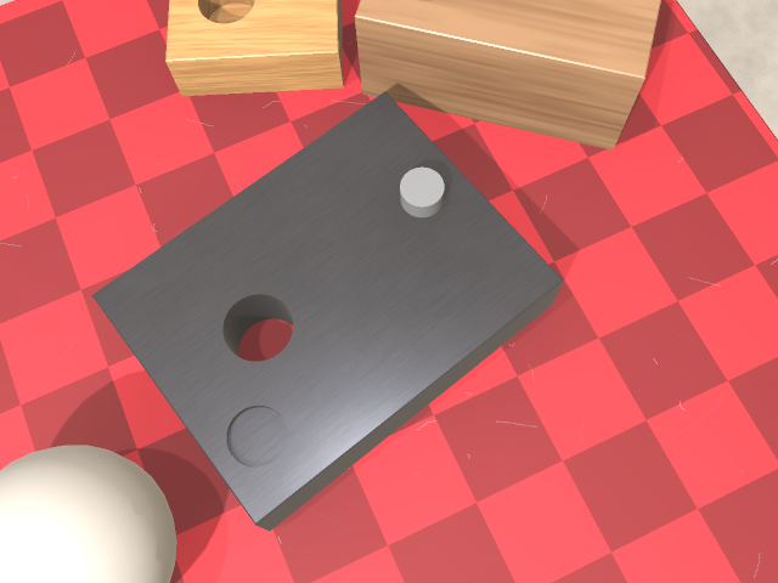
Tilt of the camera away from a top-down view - 20 degrees
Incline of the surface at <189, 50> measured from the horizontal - 0 degrees
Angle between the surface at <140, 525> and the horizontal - 62 degrees
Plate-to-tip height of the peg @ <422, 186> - 9 mm
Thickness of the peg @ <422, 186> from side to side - 17 mm
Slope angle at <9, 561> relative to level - 10 degrees
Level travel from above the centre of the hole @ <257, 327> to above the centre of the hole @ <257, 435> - 40 mm
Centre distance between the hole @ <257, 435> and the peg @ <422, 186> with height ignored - 108 mm
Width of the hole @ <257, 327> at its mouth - 26 mm
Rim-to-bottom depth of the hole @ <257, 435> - 3 mm
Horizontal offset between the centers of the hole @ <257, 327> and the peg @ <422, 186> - 79 mm
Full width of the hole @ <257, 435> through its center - 21 mm
